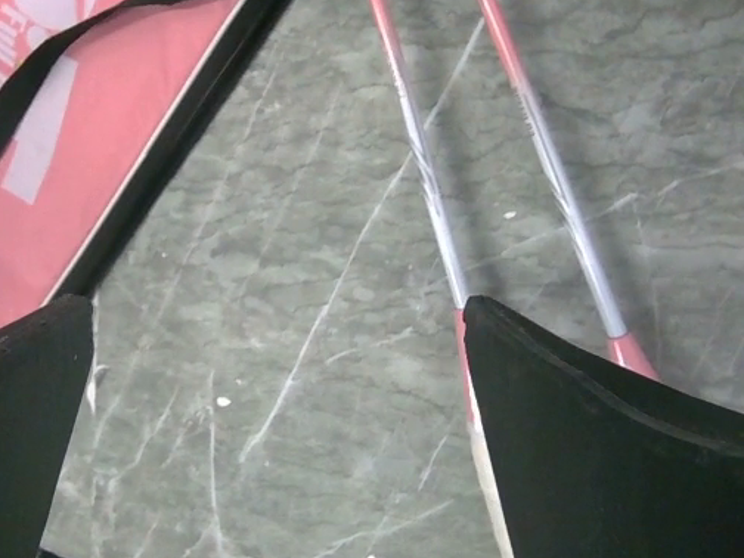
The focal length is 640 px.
If the rackets at pixel (x=421, y=148) switched sides relative to the gripper, would it end up on the camera's left?
yes
To slip past the bag at pixel (x=67, y=59) without contact, should the gripper travel along the right or left part of the frame?
right
